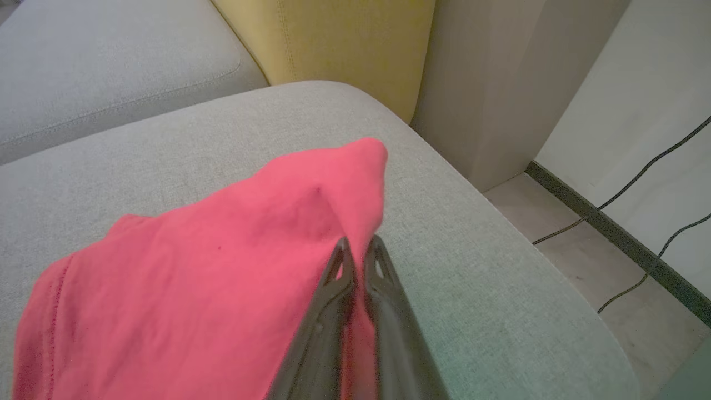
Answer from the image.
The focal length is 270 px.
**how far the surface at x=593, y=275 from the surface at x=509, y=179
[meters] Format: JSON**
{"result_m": 0.322}

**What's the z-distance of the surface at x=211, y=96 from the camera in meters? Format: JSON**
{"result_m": 0.447}

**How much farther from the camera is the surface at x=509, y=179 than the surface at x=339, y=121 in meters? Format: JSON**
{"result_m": 0.477}

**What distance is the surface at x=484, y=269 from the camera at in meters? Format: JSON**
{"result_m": 0.195}

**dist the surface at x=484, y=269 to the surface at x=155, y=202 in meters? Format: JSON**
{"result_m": 0.262}

